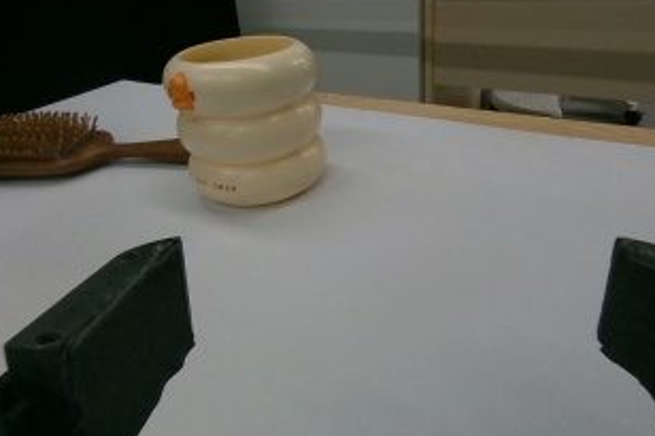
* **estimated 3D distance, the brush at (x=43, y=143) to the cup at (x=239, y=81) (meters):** 0.234
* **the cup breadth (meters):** 0.093
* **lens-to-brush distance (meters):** 0.398
